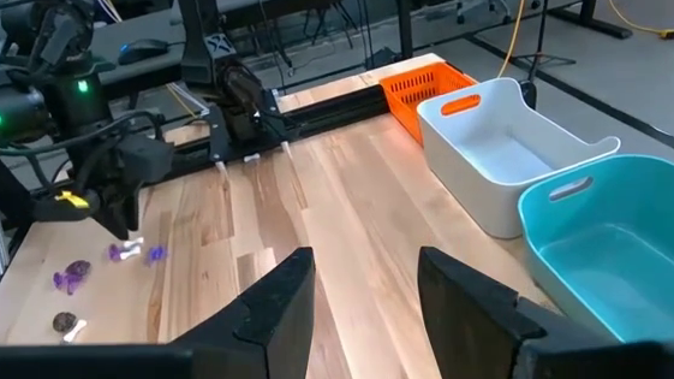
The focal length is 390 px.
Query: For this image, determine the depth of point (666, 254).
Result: Roughly 35.0 cm from the viewpoint.
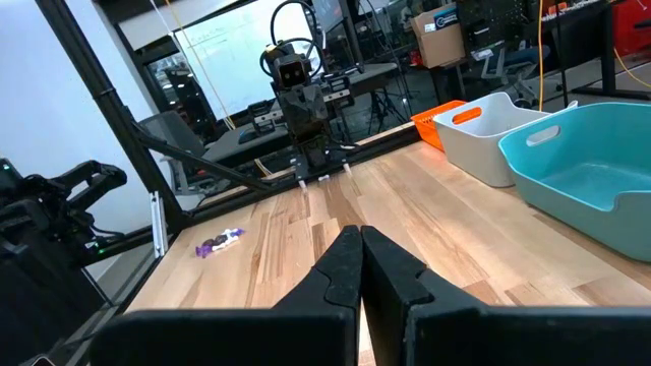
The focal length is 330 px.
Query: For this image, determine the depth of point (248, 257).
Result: Roughly 53.0 cm from the viewpoint.
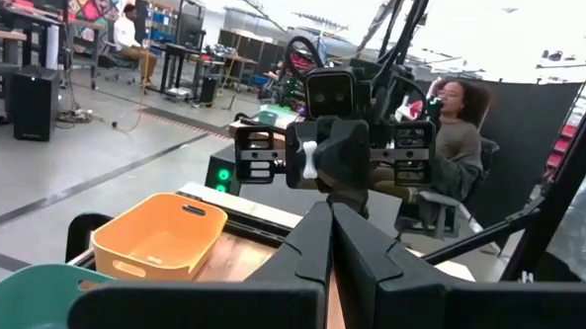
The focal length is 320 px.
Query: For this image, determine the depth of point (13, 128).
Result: Roughly 302.0 cm from the viewpoint.
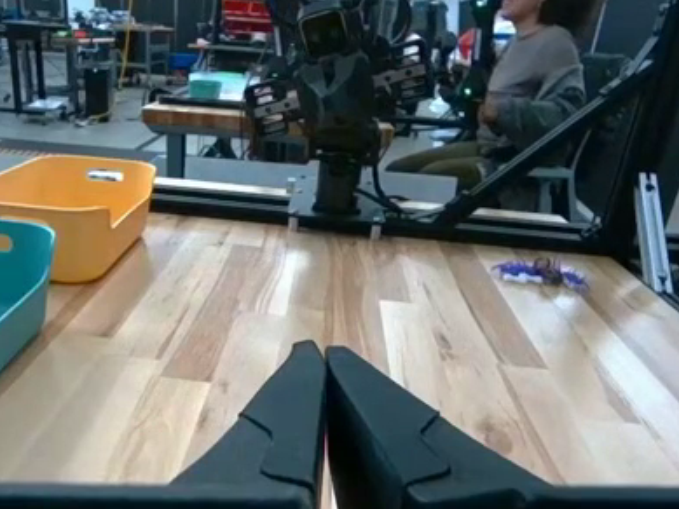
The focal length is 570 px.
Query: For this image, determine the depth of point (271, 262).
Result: Roughly 62.2 cm from the viewpoint.
